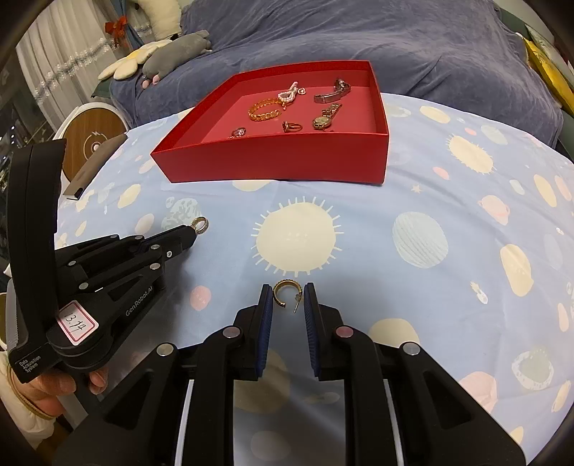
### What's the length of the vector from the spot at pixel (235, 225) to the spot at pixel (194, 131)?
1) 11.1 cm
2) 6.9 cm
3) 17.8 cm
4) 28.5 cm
3) 17.8 cm

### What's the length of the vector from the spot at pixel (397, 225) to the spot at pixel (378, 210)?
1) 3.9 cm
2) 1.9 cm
2) 1.9 cm

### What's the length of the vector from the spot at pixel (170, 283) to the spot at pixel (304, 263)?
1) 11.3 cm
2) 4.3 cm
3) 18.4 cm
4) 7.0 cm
1) 11.3 cm

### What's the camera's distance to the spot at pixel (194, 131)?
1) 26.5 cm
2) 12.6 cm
1) 26.5 cm

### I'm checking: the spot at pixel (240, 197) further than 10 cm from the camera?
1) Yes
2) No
1) Yes

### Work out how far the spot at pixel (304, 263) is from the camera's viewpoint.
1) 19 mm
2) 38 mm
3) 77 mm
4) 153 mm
4) 153 mm

